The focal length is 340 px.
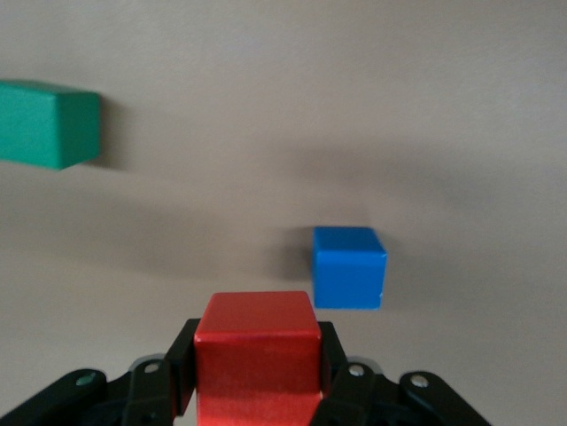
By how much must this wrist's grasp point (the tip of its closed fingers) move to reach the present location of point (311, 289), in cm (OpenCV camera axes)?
(3.3, 0.6, 13.8)

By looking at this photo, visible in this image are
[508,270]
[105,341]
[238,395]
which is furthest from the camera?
[105,341]

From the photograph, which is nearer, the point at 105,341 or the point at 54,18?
the point at 54,18

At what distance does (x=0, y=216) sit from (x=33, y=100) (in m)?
0.14

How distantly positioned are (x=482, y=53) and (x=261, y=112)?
16.2 centimetres

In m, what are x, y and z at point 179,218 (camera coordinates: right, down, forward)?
(-0.087, 0.004, 0.281)

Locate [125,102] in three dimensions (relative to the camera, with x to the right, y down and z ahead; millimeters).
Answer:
(-118, -82, 251)

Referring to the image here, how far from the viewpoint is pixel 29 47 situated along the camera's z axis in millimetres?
239

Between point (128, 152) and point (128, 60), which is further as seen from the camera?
point (128, 152)

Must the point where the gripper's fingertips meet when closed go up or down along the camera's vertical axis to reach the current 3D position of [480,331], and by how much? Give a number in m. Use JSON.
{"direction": "down", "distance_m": 0.049}

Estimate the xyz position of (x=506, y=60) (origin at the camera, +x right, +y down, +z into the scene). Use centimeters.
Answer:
(15.7, -10.9, 24.1)

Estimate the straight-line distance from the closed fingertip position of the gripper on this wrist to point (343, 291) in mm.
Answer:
101

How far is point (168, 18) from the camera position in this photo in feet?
0.77

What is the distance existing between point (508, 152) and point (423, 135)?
2.71 inches

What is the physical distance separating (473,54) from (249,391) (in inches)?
10.14

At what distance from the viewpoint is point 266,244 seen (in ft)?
0.94

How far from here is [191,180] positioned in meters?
0.27

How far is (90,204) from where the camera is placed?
0.28m

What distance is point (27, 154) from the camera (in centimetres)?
21.5

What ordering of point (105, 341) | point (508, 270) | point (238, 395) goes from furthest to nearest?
point (105, 341) > point (508, 270) > point (238, 395)

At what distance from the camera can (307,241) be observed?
287 mm

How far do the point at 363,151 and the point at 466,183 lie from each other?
8.7 cm

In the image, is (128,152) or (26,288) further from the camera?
(26,288)

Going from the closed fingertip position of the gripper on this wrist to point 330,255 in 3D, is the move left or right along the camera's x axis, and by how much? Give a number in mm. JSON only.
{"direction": "right", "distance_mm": 42}

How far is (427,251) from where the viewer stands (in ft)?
0.95

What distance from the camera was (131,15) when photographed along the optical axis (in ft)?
0.76

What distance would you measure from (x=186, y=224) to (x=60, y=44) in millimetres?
155
